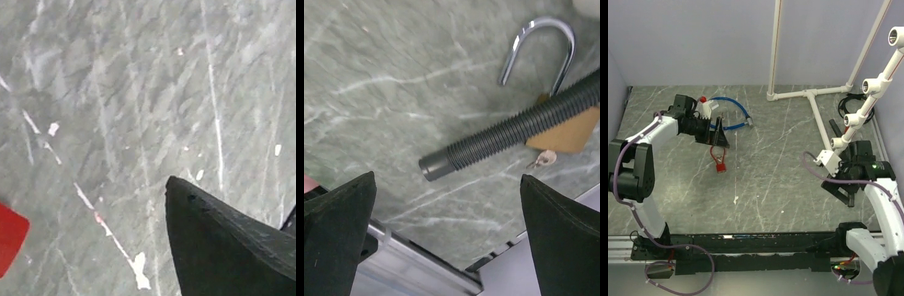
Distance from camera: which is greater, the point at column 58, row 114 or the point at column 93, row 283? Use a full sentence.
Comparing the point at column 93, row 283 and the point at column 58, row 114, the more distant object is the point at column 93, row 283.

Distance from camera: which is greater, the point at column 278, row 275 or the point at column 100, row 122? Use a full sentence.
Comparing the point at column 100, row 122 and the point at column 278, row 275, the more distant object is the point at column 100, row 122.

Distance from camera: which is greater, the point at column 249, row 237 or the point at column 93, row 174? Use a full sentence.
Comparing the point at column 93, row 174 and the point at column 249, row 237, the more distant object is the point at column 93, row 174.

dist the point at column 93, row 174 to the point at column 278, row 275 (cm)? Use a full sentence.
A string stretched from the point at column 93, row 174 to the point at column 278, row 275 would measure 21.1 centimeters.

Say the depth of the point at column 113, row 82. Measure in cm. Use a full sentence.
The camera's distance to the point at column 113, row 82 comes out to 28.6 centimeters.

Estimate how far the point at column 58, row 114 lies from the point at column 93, row 283 in the physical scene. Measure in cm. Use a full sentence.
A straight line from the point at column 93, row 283 to the point at column 58, row 114 would be 11.6 centimeters long.

Distance between the point at column 100, row 122 and the point at column 249, row 237 please
Measure in cm. Use a full sentence.
The Euclidean distance from the point at column 100, row 122 to the point at column 249, row 237 measures 19.2 centimeters.

